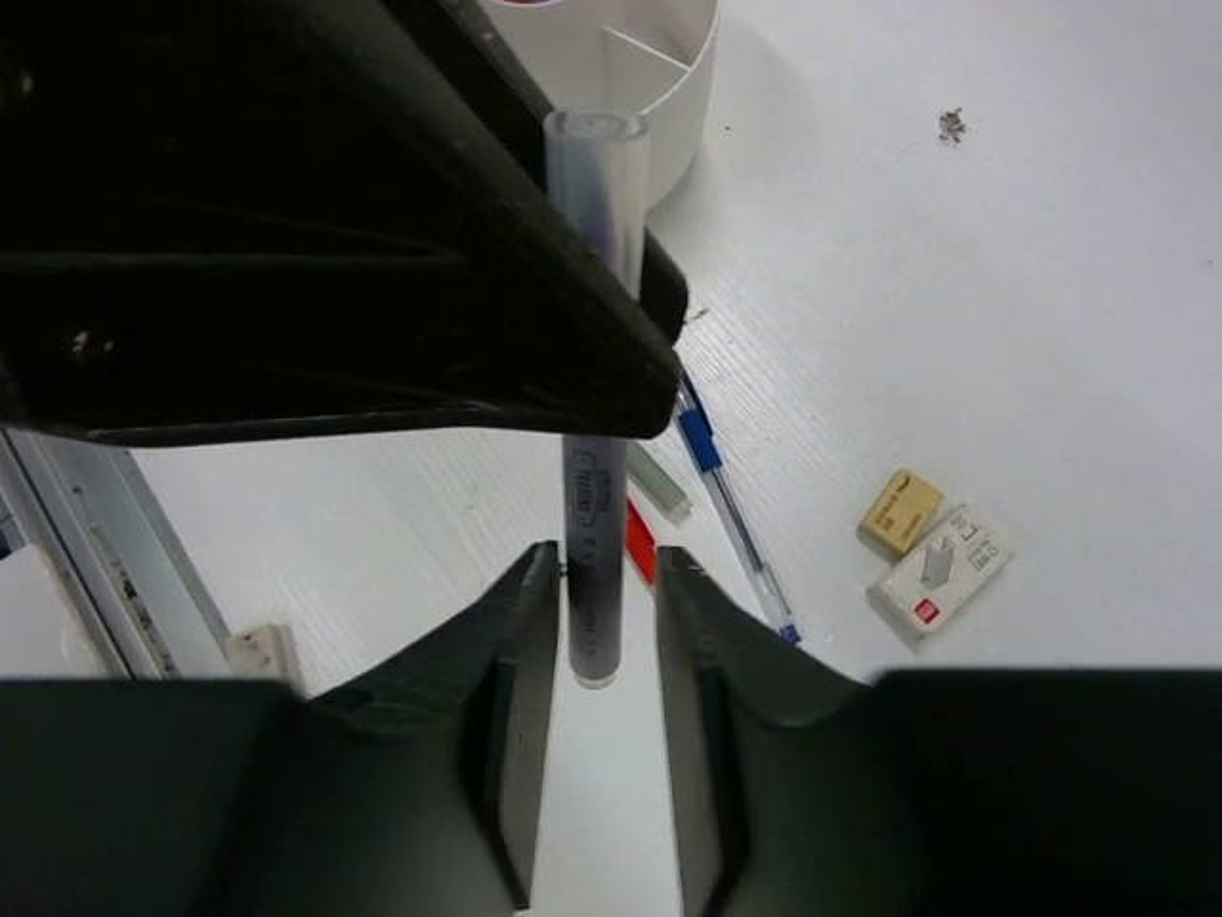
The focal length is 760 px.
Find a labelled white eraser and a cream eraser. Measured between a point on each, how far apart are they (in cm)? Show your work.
Labelled white eraser: pixel (944, 570), depth ≈ 31.3 cm
Cream eraser: pixel (898, 514), depth ≈ 32.3 cm
Gap across the image ≈ 2.7 cm
Depth gap = 32.3 − 31.3 = 1.0 cm
Total distance = √(gap across the image² + depth gap²) = √(2.7² + 1.0²) = 2.9 cm
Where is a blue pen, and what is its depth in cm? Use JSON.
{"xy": [734, 518], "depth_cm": 33.3}
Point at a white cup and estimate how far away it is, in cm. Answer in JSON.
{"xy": [671, 94], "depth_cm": 29.0}
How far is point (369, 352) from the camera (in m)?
0.097
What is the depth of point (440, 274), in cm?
9.0
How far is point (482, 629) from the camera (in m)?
0.098
